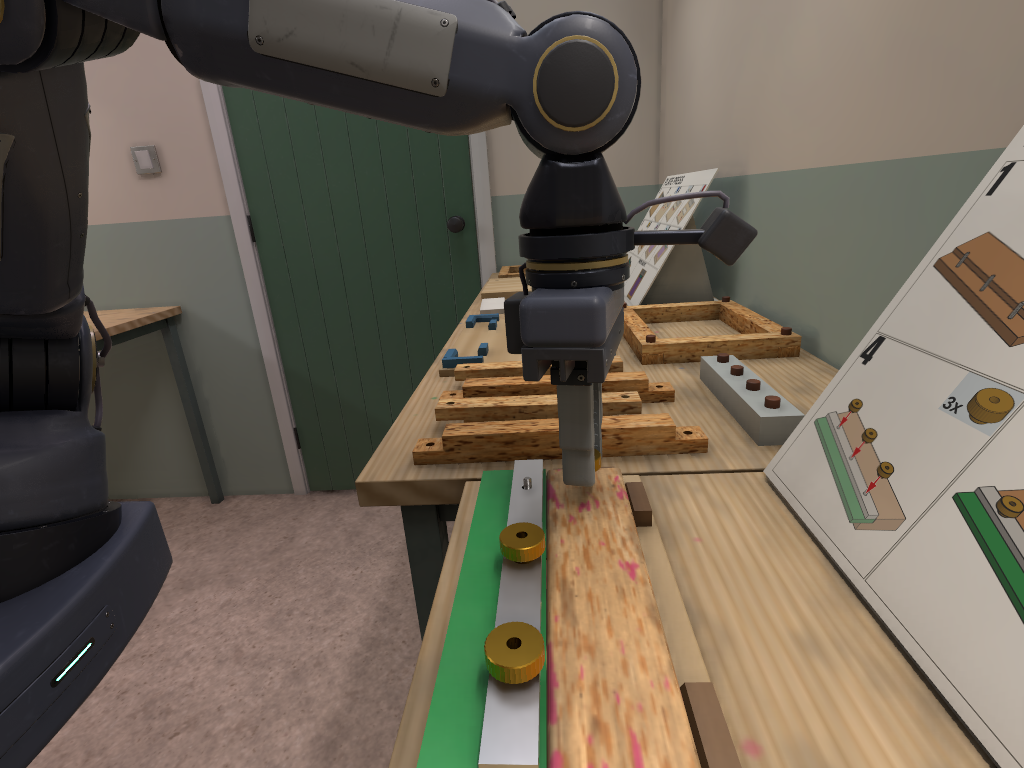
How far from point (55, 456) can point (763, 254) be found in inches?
39.23

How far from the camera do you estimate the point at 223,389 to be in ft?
6.758

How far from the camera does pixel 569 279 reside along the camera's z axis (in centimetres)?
30.1

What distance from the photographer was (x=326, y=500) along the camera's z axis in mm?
2129

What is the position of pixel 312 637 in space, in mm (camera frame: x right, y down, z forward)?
(-543, 689, 1447)

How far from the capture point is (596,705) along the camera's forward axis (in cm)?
22.4

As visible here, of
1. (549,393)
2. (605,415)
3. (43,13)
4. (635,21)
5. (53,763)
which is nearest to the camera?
(43,13)

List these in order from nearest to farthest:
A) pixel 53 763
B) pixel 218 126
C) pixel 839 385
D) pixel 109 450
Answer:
pixel 839 385 → pixel 53 763 → pixel 218 126 → pixel 109 450

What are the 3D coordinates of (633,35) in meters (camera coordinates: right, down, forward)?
(0.365, -1.047, 1.598)

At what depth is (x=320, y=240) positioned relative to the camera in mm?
1852

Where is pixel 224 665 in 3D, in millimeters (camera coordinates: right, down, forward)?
(-744, 728, 1376)

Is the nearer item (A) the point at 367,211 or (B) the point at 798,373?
(B) the point at 798,373

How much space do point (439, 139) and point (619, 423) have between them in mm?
1514

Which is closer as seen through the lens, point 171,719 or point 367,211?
point 171,719

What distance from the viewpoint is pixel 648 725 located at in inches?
8.43

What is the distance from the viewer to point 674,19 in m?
1.445

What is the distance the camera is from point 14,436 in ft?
1.472

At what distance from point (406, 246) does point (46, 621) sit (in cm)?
158.9

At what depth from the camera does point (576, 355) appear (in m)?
0.290

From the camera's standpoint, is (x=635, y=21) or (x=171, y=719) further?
(x=635, y=21)

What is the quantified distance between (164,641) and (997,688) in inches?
70.87

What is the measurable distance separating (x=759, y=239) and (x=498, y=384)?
0.604 m

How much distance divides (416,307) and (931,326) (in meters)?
1.696
